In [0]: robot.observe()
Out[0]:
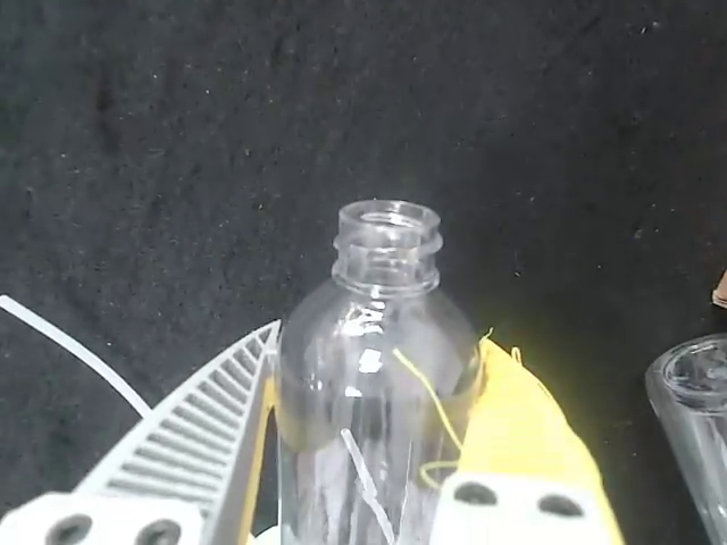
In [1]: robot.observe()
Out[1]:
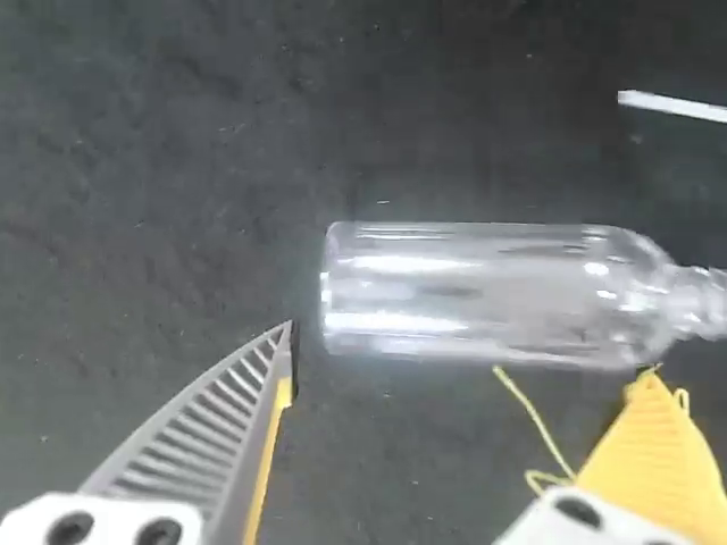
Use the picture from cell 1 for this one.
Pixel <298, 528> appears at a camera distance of 25.1 centimeters.
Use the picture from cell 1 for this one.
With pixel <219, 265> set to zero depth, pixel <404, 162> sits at -3.5 centimeters.
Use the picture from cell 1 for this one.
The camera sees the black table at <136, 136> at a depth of 19.4 centimeters.
